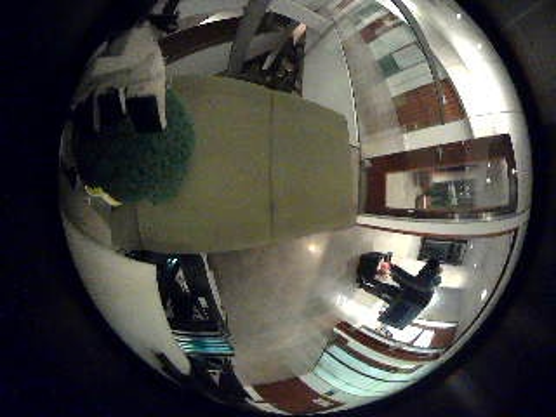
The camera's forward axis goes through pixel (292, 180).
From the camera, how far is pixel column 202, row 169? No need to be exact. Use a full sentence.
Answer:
The camera sees pixel column 202, row 169 at a depth of 0.4 m.
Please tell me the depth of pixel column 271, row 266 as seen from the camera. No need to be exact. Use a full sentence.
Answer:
The camera sees pixel column 271, row 266 at a depth of 1.0 m.
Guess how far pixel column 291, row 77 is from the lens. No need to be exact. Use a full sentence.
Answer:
The camera is separated from pixel column 291, row 77 by 4.5 m.
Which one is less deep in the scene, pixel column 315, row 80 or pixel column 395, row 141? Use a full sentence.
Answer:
Of pixel column 315, row 80 and pixel column 395, row 141, the camera is closer to pixel column 395, row 141.
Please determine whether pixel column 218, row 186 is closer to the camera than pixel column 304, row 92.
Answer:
Yes.
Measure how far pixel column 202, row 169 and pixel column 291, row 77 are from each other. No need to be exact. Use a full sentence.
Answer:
In the real scene, pixel column 202, row 169 and pixel column 291, row 77 are separated by 5.9 m, point to point.
